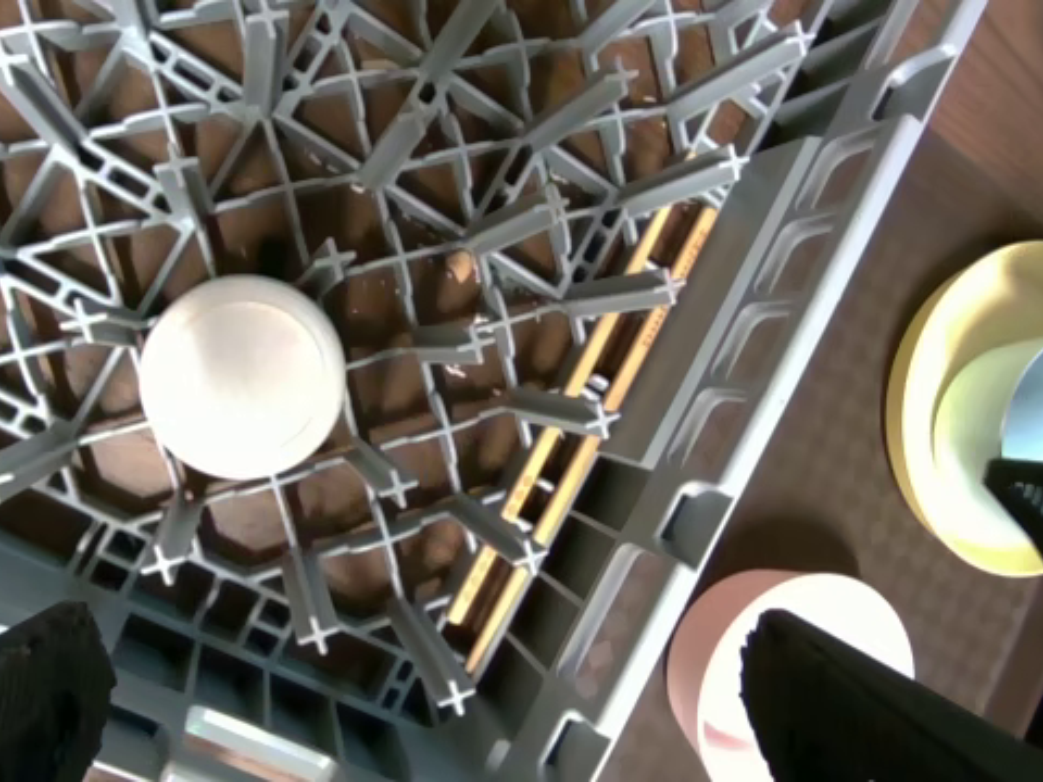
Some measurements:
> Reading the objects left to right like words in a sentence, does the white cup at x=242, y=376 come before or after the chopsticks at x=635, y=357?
before
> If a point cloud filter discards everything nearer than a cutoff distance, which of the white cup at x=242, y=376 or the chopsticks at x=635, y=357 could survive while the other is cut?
the chopsticks
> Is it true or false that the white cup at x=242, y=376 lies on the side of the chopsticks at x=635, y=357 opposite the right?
true
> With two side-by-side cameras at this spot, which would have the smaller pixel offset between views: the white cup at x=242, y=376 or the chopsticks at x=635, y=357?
the chopsticks
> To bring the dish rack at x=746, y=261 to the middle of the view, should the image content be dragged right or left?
left
